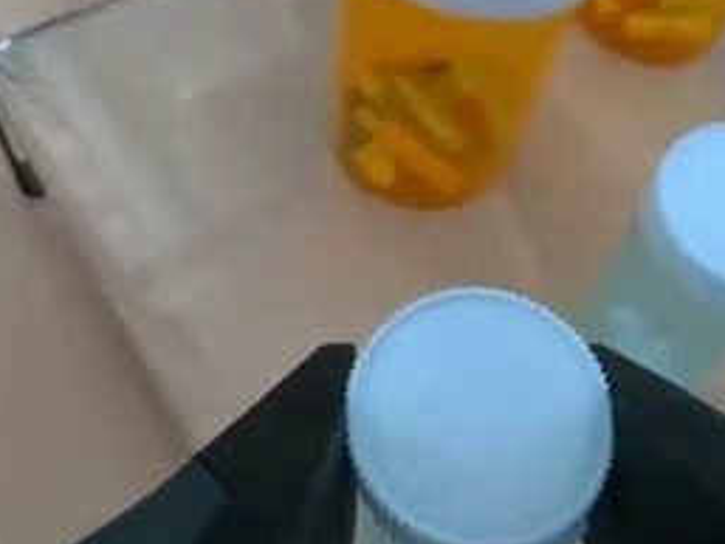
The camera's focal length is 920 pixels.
Which is nearer to the camera, would you say: the point at (455, 370) or the point at (636, 238)? Answer in a sentence. Answer: Of the point at (455, 370) and the point at (636, 238), the one in front from the camera's view is the point at (455, 370).
Which is nearer to the camera, would you say: the point at (413, 212) or the point at (12, 170)? Answer in a sentence. Answer: Of the point at (413, 212) and the point at (12, 170), the one in front from the camera's view is the point at (413, 212).
Which is nearer to the camera, would you say: the point at (430, 283) or the point at (111, 370)? Answer in a sentence. Answer: Of the point at (430, 283) and the point at (111, 370), the one in front from the camera's view is the point at (430, 283).
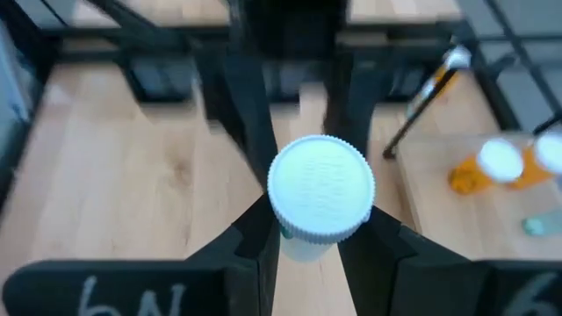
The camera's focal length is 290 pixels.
Which is nearer to the camera, would you say: the point at (235, 160) or the point at (309, 13)? Answer in a sentence. Answer: Of the point at (235, 160) and the point at (309, 13), the one in front from the camera's view is the point at (309, 13).
Which is nearer to the camera, would you say: the point at (335, 172) or the point at (549, 44)? Answer in a sentence. Answer: Of the point at (335, 172) and the point at (549, 44), the one in front from the camera's view is the point at (335, 172).
Which is nearer to the camera, would you say: the point at (487, 147) or the point at (340, 20)? Answer in a sentence. Answer: Of the point at (487, 147) and the point at (340, 20), the one in front from the camera's view is the point at (340, 20).
